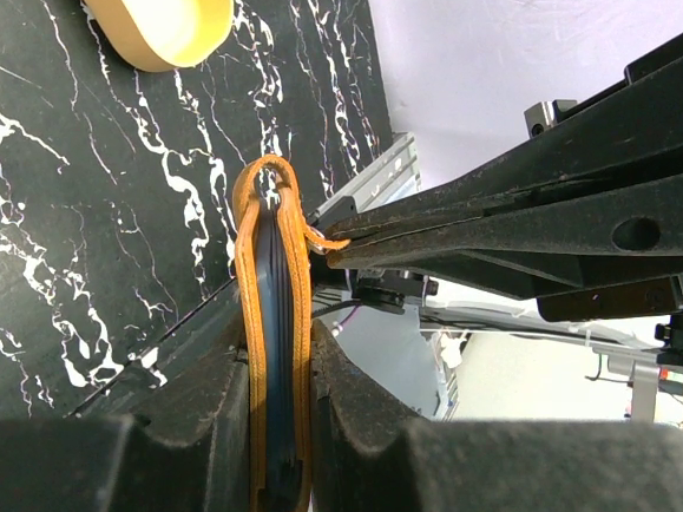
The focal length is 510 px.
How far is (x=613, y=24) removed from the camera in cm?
57.3

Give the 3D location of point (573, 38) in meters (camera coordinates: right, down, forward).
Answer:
(0.258, -0.244, 0.596)

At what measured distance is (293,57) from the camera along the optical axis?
0.53 meters

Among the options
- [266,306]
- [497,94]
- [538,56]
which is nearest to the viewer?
[266,306]

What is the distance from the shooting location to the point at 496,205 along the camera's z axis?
0.14 meters

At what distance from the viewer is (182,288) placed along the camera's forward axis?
423mm

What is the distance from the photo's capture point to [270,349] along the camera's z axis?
107 millimetres

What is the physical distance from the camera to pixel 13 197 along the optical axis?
299 mm

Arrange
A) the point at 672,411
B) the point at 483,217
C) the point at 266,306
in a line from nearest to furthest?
the point at 266,306
the point at 483,217
the point at 672,411

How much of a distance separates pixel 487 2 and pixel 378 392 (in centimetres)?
64.0

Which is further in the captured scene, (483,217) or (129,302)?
(129,302)

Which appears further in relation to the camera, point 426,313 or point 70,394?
point 426,313

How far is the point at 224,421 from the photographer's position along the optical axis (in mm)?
67

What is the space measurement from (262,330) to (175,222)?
331mm

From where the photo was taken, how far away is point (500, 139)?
703 millimetres

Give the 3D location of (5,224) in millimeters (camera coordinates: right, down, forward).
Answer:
(-210, -19, 296)

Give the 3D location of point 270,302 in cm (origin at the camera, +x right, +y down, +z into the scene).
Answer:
(-1.5, 1.0, 10.7)

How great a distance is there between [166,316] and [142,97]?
0.18 meters

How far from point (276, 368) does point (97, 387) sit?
1.024 ft

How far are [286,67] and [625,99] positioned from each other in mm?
436

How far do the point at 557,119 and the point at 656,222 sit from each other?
3.09 inches

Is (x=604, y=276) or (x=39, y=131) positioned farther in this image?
(x=39, y=131)

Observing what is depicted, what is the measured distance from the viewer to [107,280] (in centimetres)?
36.1
